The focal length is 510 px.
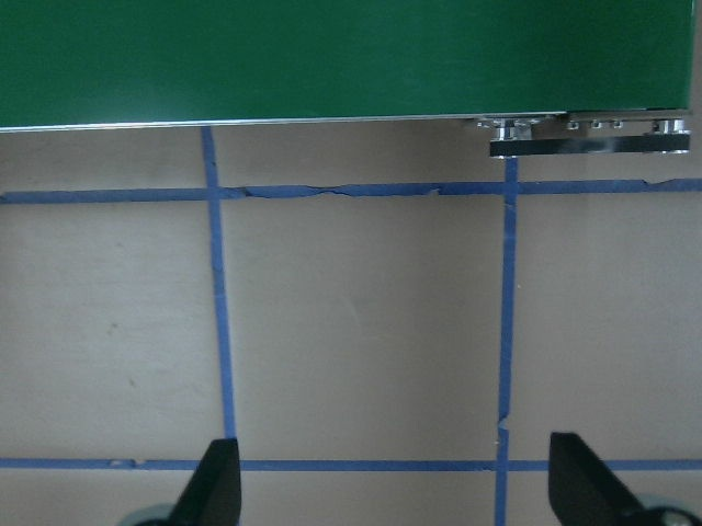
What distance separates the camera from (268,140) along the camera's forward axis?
404 millimetres

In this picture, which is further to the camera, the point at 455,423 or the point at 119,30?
the point at 455,423

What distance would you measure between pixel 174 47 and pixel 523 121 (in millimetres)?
235

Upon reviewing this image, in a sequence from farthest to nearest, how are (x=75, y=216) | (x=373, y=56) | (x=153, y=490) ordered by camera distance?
1. (x=153, y=490)
2. (x=75, y=216)
3. (x=373, y=56)

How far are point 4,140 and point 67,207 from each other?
72 millimetres

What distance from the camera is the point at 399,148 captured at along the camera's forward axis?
40.1cm

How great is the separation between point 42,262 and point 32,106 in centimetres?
14.7

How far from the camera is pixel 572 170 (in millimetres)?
400

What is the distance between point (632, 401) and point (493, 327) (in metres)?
0.137

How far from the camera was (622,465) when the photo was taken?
0.442 m

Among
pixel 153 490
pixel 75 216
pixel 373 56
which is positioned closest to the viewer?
pixel 373 56

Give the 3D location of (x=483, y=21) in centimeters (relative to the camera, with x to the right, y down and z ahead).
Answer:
(8.0, -15.1, 31.8)

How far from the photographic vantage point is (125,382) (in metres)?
0.446

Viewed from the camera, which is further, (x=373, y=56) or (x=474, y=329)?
(x=474, y=329)

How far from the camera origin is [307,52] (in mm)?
325

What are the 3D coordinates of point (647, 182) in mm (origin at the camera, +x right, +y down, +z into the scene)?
(230, -63, 399)

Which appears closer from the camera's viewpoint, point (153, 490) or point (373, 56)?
point (373, 56)

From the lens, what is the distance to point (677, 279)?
0.412m

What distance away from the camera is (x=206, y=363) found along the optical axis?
43.9 centimetres

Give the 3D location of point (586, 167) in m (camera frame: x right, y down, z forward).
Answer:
(0.182, -0.075, 0.399)

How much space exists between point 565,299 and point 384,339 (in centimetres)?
15.3

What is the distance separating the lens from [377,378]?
437mm

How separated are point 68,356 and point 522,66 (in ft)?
1.411
